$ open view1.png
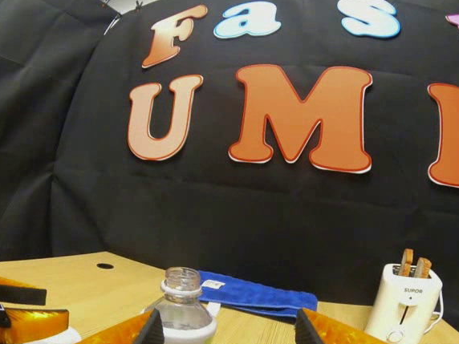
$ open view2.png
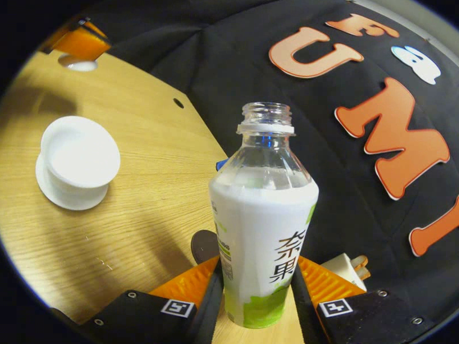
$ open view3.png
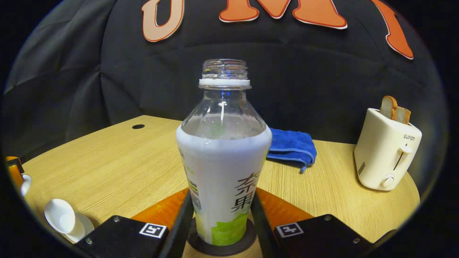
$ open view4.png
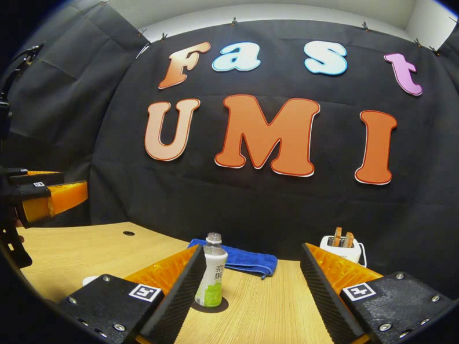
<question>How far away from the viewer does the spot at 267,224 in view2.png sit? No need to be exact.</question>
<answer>The depth is 7 centimetres.</answer>
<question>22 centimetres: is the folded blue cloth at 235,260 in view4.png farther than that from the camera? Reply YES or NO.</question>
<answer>YES</answer>
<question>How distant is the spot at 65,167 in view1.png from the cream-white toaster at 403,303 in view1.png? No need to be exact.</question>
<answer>122 centimetres</answer>
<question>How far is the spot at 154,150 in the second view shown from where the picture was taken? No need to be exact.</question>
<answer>Close to 35 centimetres.</answer>
